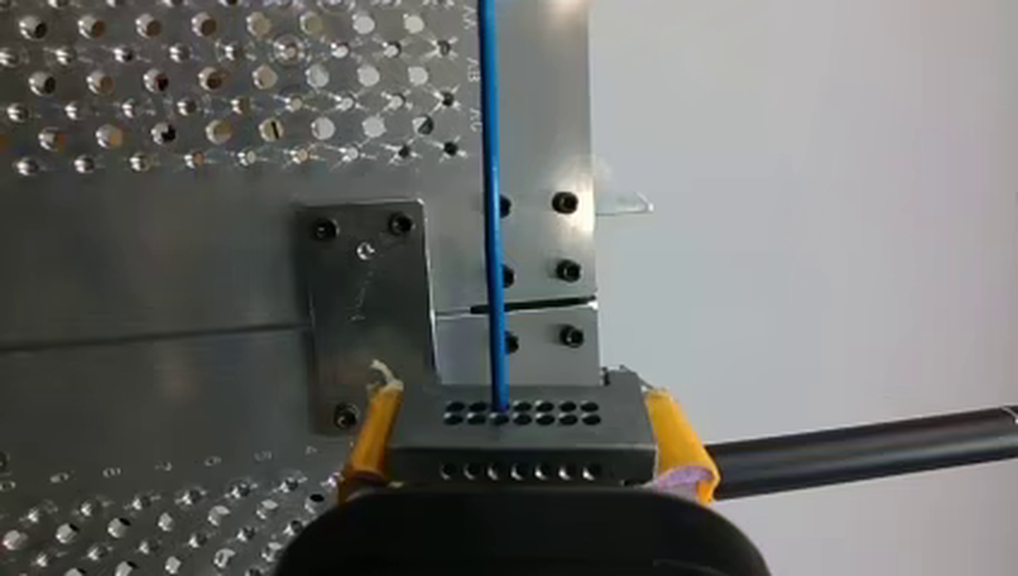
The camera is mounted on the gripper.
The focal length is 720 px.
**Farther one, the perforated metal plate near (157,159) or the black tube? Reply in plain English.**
The more distant is the black tube.

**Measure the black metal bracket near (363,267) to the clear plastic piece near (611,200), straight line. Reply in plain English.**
About 0.119 meters apart.

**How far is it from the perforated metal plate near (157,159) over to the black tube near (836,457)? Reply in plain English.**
They're about 0.366 meters apart.

